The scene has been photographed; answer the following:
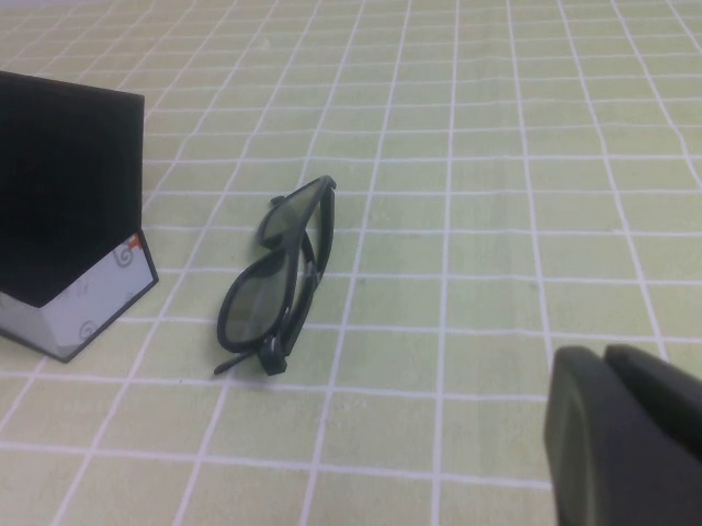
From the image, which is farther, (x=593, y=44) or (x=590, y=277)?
(x=593, y=44)

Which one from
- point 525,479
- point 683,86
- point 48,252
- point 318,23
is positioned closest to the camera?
point 525,479

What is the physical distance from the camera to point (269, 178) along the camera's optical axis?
45.8 centimetres

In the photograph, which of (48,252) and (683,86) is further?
(683,86)

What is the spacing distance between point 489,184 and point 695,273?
5.26 inches

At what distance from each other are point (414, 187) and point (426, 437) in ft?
0.65

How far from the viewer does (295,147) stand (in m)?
0.49

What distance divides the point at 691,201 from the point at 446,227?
14.3 centimetres

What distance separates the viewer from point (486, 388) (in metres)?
0.30

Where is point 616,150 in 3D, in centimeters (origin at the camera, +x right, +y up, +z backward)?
(17.7, 8.4, -44.2)

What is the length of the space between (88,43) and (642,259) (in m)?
0.60

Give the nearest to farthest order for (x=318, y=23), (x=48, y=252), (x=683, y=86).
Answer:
(x=48, y=252) < (x=683, y=86) < (x=318, y=23)

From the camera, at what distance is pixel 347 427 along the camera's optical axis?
0.953 ft

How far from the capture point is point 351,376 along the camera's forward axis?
12.32 inches

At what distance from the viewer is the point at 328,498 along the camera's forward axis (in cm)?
26.7

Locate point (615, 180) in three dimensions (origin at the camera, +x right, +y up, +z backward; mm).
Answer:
(165, 60, -415)

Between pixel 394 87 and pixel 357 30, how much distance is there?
14.1cm

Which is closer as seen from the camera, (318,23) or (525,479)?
(525,479)

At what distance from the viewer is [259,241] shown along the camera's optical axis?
39.1 cm

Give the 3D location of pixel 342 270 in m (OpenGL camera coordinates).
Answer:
(-0.003, 0.004, -0.375)

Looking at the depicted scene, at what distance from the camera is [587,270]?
35.7cm

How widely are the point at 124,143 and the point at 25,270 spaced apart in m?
0.08

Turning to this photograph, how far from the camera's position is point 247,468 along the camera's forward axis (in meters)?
0.28
